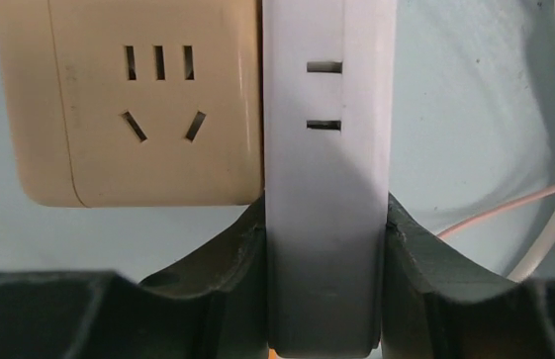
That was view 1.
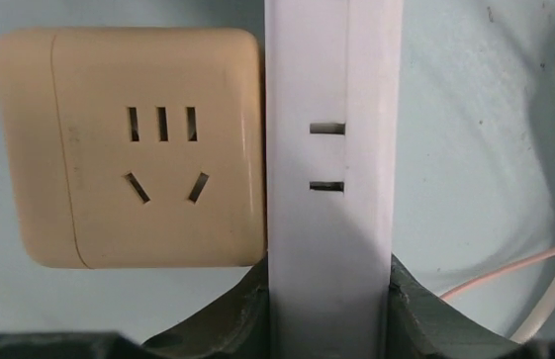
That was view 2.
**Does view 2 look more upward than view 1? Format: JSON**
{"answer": "yes"}

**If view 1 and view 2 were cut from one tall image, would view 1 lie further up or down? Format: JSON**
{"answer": "down"}

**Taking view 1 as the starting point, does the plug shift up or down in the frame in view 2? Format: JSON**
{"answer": "down"}

